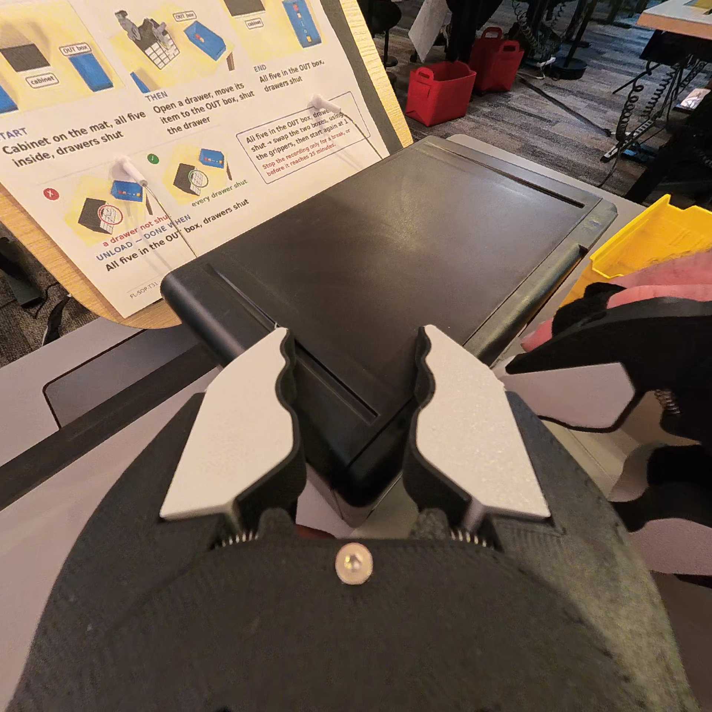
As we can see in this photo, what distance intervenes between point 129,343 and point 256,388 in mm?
410

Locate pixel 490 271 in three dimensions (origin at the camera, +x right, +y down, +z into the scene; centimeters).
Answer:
(7.6, -4.8, 16.8)

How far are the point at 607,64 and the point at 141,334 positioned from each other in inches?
204.28

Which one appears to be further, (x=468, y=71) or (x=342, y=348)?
(x=468, y=71)

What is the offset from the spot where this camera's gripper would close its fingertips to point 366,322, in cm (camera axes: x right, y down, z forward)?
(0.5, -0.6, 0.5)

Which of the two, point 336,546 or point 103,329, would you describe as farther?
point 103,329

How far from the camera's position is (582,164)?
206.1 centimetres

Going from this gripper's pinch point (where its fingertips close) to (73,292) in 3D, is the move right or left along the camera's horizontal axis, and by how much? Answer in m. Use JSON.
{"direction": "left", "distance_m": 0.179}

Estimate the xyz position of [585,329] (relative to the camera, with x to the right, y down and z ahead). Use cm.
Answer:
(7.6, -0.9, 9.9)

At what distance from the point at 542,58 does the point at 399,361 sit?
14.376 ft

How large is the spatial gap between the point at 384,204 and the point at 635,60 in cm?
544.7

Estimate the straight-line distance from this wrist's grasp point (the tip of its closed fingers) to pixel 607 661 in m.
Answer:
0.120

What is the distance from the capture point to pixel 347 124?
0.282 meters

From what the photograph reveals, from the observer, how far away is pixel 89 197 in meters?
0.191

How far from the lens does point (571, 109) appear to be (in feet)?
8.430

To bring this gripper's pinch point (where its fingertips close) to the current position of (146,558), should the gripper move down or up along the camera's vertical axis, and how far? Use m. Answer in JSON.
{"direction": "down", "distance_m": 0.046}

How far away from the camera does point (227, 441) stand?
0.245ft

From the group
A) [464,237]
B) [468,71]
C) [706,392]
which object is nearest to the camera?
[706,392]

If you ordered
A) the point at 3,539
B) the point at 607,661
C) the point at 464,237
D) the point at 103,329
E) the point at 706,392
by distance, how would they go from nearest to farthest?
the point at 607,661
the point at 706,392
the point at 464,237
the point at 3,539
the point at 103,329

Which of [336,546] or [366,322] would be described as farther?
[366,322]

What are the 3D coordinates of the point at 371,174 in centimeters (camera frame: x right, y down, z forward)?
(1.1, -13.5, 22.2)

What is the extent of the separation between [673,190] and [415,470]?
2758 millimetres

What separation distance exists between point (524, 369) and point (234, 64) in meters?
0.302

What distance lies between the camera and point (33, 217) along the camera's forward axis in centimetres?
17.8

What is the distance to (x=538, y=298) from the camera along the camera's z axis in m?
0.161

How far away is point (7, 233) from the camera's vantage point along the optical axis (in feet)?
5.120

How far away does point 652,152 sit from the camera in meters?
2.074
